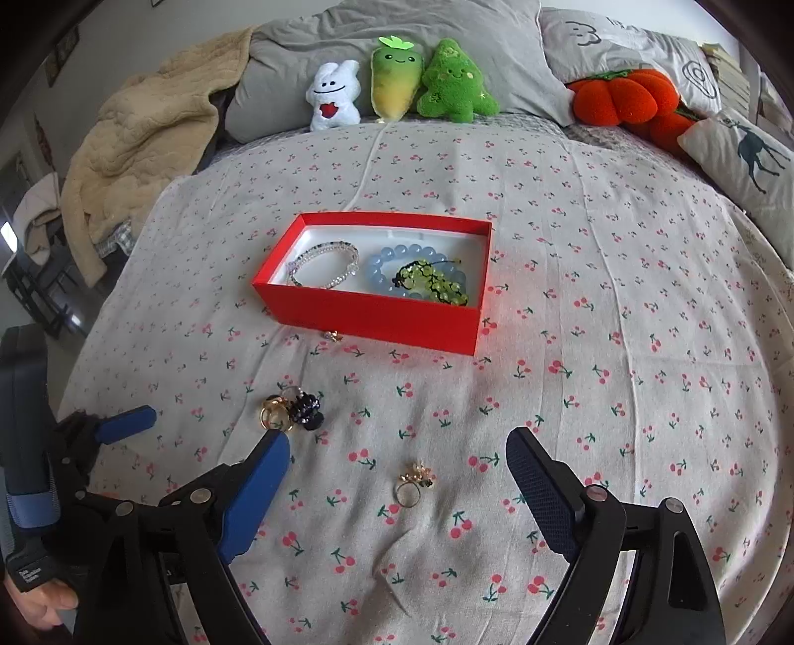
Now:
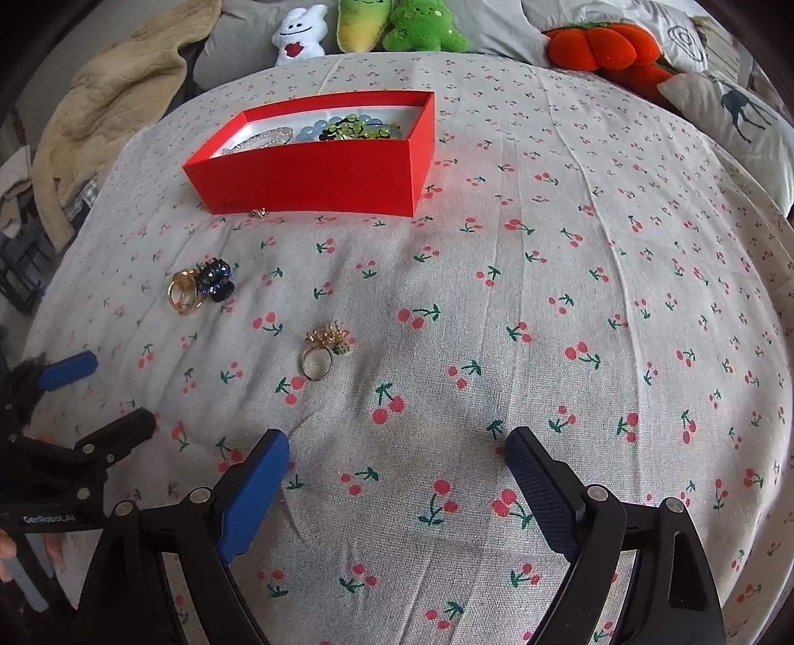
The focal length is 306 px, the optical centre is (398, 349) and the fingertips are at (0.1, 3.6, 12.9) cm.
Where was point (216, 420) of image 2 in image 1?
[328, 534]
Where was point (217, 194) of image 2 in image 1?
[287, 312]
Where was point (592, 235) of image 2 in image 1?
[617, 368]
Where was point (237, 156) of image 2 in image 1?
[311, 291]
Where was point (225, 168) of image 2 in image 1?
[298, 296]
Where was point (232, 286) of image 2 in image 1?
[322, 416]
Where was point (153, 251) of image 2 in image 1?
[225, 358]
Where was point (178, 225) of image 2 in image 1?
[248, 333]
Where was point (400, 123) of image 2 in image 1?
[461, 255]
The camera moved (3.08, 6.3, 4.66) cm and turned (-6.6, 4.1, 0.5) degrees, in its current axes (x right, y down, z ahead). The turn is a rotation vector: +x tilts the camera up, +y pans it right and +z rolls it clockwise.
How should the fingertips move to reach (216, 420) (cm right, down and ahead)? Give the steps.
In image 1: (328, 534)
Lens distortion: too large to triangulate
Estimated depth ≈ 12.3 cm
Right of the camera ≈ -8.6 cm
Down from the camera ≈ 3.3 cm
Offset = (right, down, depth) − fingertips = (-8.6, 3.3, 12.3) − (0.1, 3.6, 12.9) = (-8.7, -0.3, -0.6) cm
Would closing now pinch that exact spot? no
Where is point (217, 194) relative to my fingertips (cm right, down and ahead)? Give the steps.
In image 1: (287, 312)
Lens distortion: too large to triangulate
Estimated depth ≈ 18.3 cm
Right of the camera ≈ -14.0 cm
Down from the camera ≈ -12.0 cm
Offset = (right, down, depth) − fingertips = (-14.0, -12.0, 18.3) − (0.1, 3.6, 12.9) = (-14.1, -15.6, 5.4) cm
Would closing now pinch that exact spot? no
